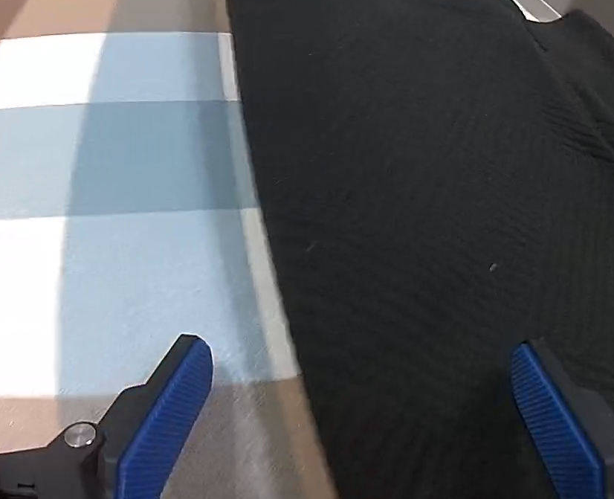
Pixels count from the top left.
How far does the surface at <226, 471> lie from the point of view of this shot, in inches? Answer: 4.9
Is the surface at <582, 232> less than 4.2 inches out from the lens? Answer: No.
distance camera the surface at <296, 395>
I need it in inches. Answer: 5.6
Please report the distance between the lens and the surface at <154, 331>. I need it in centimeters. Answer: 14.6
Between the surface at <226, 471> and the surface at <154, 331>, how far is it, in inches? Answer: 2.0
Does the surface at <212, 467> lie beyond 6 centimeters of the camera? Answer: Yes.
